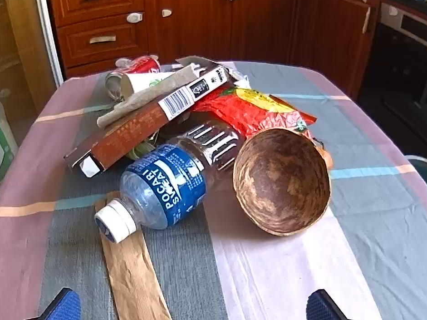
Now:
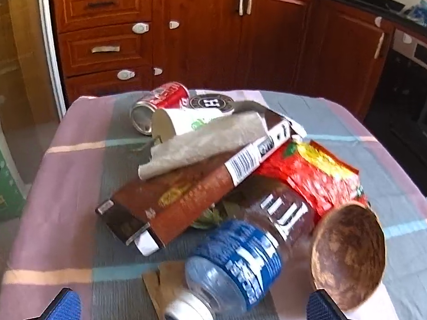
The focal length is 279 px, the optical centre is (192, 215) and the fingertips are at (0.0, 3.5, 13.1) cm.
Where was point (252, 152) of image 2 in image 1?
[185, 92]
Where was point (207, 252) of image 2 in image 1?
[132, 166]
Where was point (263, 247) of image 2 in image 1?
[185, 165]
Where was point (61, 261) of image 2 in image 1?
[33, 198]
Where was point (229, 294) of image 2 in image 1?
[147, 200]
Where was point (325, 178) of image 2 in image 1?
[258, 111]
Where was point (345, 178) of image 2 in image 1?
[281, 112]
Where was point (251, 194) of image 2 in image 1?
[185, 127]
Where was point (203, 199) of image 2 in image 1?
[138, 130]
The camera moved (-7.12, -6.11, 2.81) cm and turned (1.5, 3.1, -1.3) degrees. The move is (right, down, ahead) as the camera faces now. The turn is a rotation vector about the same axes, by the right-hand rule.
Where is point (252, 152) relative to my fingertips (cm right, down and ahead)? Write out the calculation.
In image 1: (185, 92)
Lens distortion: large, but it has little effect on this depth
Without the rotation = (185, 92) rotated by (-1.5, -3.1, 1.3) degrees = (173, 100)
Shift in x = 173 − 252 = -79 px
Pixels from centre = 173 − 192 = -19 px
Depth = (focal length × move right − pixels from centre × move ahead) ÷ shift = (279 × (-7.12) − (-19) × 2.81) ÷ (-79) = (-1986.48 − (-53.39)) ÷ (-79) = -1933.09 ÷ (-79) = 24.5 cm
Right of the camera ≈ 5.5 cm
Down from the camera ≈ -5.8 cm
From the fingertips = (right, down, depth) − fingertips = (5.5, -5.8, 24.5) − (0.0, 3.5, 13.1) = (5.5, -9.3, 11.4) cm
Between the fingers? no
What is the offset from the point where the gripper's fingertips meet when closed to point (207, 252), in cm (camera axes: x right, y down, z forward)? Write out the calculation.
In image 1: (132, 166)
Lens distortion: small
Without the rotation = (132, 166) rotated by (-1.5, -3.1, 1.3) degrees = (117, 171)
Shift in x = 117 − 207 = -90 px
Pixels from centre = 117 − 192 = -75 px
Depth = (focal length × move right − pixels from centre × move ahead) ÷ shift = (279 × (-7.12) − (-75) × 2.81) ÷ (-90) = (-1986.48 − (-210.75)) ÷ (-90) = -1775.73 ÷ (-90) = 19.7 cm
Right of the camera = (x − centre x) × depth ÷ focal length = (207 − 192) × 19.7 ÷ 279 = 1.1 cm
Down from the camera = (y − centre y) × depth ÷ focal length = (252 − 215) × 19.7 ÷ 279 = 2.6 cm
From the fingertips = (right, down, depth) − fingertips = (1.1, 2.6, 19.7) − (0.0, 3.5, 13.1) = (1.1, -0.9, 6.6) cm
Between the fingers? no
